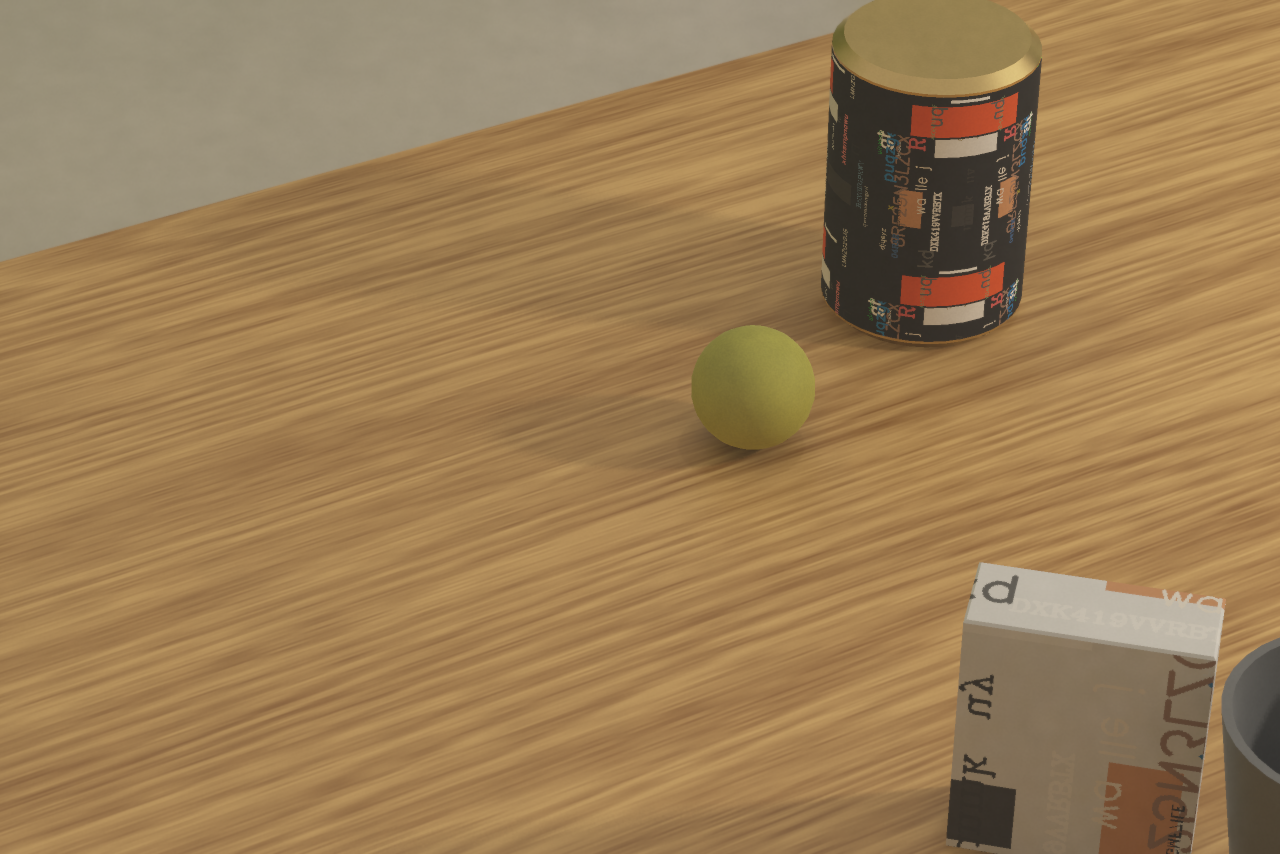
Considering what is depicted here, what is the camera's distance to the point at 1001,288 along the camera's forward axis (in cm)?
120.7

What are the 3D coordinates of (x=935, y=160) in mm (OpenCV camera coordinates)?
(103, -93, 1164)

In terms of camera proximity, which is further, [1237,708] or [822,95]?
[822,95]

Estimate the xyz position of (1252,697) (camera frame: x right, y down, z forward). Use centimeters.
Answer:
(17.1, 7.6, 93.7)

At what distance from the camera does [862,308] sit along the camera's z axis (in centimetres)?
120.9

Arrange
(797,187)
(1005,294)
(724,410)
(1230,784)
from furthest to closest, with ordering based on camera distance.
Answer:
(797,187) → (1005,294) → (724,410) → (1230,784)

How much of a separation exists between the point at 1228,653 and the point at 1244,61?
0.403 m

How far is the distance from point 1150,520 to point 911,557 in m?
0.085

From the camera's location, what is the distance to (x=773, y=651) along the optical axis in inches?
41.96

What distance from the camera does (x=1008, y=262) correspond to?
3.947 feet

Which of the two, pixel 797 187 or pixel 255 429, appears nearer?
pixel 255 429

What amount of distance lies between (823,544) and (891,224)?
13.4 cm

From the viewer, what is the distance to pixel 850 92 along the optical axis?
1.168m

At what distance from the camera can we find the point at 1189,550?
1112mm

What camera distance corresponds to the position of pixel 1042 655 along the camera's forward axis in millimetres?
942

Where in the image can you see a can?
(929, 169)

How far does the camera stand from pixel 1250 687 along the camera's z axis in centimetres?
93.4

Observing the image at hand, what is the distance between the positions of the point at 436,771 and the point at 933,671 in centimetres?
16.2
